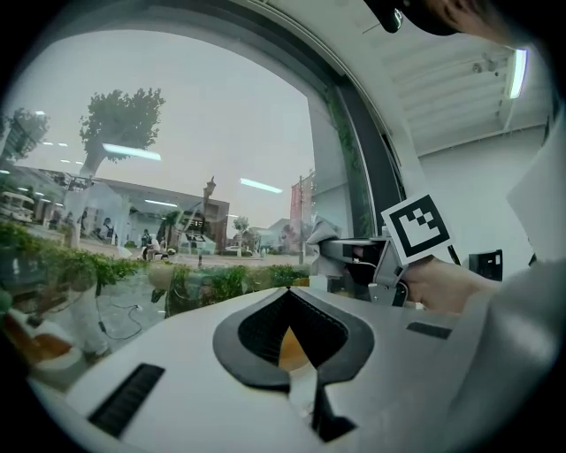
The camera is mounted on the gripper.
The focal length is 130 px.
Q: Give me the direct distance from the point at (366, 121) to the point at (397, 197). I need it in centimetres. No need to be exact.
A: Best guess: 47cm.
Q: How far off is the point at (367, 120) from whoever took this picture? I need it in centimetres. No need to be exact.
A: The camera is 55cm from the point at (367, 120).
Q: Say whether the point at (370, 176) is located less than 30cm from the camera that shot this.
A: No.
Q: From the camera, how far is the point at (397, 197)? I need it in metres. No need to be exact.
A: It's roughly 0.44m from the lens.
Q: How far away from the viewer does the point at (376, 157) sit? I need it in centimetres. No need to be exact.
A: I'd say 52cm.
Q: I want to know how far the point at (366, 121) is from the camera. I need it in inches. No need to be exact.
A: It's about 22in away.
